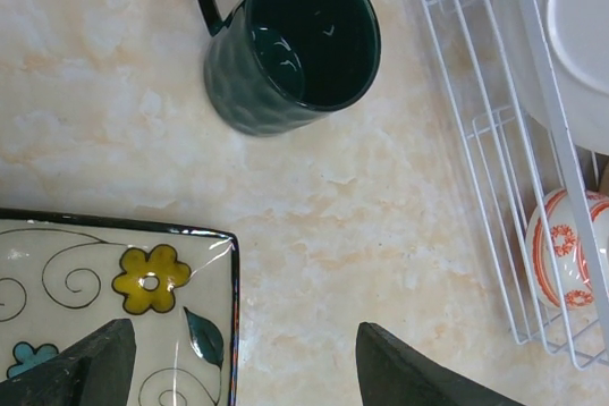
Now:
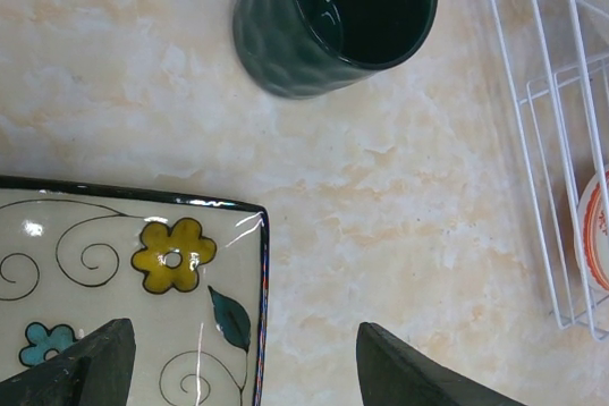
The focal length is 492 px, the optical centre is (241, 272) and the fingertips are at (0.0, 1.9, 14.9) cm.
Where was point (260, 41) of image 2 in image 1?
[227, 86]
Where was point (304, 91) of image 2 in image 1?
[268, 130]
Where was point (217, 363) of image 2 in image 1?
[193, 379]
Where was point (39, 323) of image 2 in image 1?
[25, 343]
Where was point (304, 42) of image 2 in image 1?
[263, 89]
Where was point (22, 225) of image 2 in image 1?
[11, 252]
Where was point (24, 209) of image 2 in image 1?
[13, 237]
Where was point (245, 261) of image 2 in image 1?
[218, 283]
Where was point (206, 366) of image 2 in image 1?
[183, 382]
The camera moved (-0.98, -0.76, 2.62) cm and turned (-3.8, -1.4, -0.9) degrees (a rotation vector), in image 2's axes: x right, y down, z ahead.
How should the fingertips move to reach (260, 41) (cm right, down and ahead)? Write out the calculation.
Match in image 1: (227, 86)
Lens distortion: small
Without the rotation = (227, 86) rotated by (3.8, 1.4, 0.9) degrees = (242, 48)
Disparity in x = 242 - 260 = -18 px
Pixels from centre = 242 - 241 = 1 px
Depth = (focal length × move right - pixels from centre × move ahead) / disparity = (492 × (-0.98) - 1 × 2.62) / (-18) = (-482.16 - 2.62) / (-18) = -484.78 / (-18) = 26.9 cm
Right of the camera = (x - centre x) × depth / focal length = (260 - 241) × 26.9 / 492 = 1.0 cm
Down from the camera = (y - centre y) × depth / focal length = (41 - 272) × 26.9 / 492 = -12.6 cm
From the fingertips = (right, down, depth) - fingertips = (1.0, -12.6, 26.9) - (0.0, 1.9, 14.9) = (1.0, -14.5, 12.0) cm
Between the fingers? no
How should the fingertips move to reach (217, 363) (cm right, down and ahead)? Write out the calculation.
Match in image 1: (193, 379)
Lens distortion: small
Without the rotation = (193, 379) rotated by (3.8, 1.4, 0.9) degrees = (204, 344)
Disparity in y = 344 - 363 = -19 px
Pixels from centre = 344 - 272 = 72 px
Depth = (focal length × move down - pixels from centre × move ahead) / disparity = (492 × (-0.76) - 72 × 2.62) / (-19) = (-373.92 - 188.64) / (-19) = -562.56 / (-19) = 29.6 cm
Right of the camera = (x - centre x) × depth / focal length = (217 - 241) × 29.6 / 492 = -1.4 cm
Down from the camera = (y - centre y) × depth / focal length = (363 - 272) × 29.6 / 492 = 5.5 cm
From the fingertips = (right, down, depth) - fingertips = (-1.4, 5.5, 29.6) - (0.0, 1.9, 14.9) = (-1.4, 3.6, 14.7) cm
Between the fingers? no
